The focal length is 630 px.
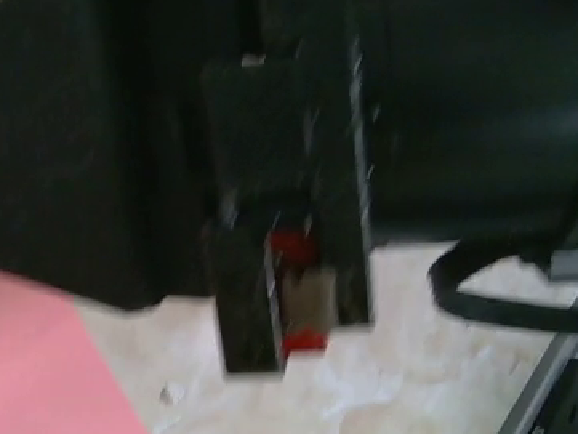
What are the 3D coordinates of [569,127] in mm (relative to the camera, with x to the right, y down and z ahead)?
(38, -12, 92)

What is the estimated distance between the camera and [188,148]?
0.312 ft

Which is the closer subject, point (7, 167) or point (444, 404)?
point (7, 167)

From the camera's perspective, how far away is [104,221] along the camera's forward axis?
96mm

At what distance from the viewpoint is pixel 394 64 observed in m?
0.089

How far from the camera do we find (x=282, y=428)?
218 mm

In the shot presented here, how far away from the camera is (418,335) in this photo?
0.291 m

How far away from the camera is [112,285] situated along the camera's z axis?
0.098 metres

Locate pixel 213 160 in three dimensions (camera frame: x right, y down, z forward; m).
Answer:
(-0.009, -0.007, 0.079)

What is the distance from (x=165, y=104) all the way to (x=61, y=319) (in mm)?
87

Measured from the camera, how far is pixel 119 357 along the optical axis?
171 mm

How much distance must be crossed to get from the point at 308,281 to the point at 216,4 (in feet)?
0.134

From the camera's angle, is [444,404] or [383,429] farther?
[444,404]

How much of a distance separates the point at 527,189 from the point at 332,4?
0.042 meters

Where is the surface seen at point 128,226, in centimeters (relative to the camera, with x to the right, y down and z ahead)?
(-2.5, 0.1, 9.6)

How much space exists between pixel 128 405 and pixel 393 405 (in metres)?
0.137

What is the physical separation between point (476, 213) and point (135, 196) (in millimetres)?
53

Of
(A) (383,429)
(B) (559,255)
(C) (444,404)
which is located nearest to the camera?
(B) (559,255)

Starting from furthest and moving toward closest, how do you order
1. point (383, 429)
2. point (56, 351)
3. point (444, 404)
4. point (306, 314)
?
point (444, 404) → point (383, 429) → point (56, 351) → point (306, 314)

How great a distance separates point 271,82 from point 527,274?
345 mm

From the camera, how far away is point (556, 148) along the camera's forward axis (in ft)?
0.308

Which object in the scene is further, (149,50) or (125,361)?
(125,361)

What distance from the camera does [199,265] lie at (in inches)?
3.83
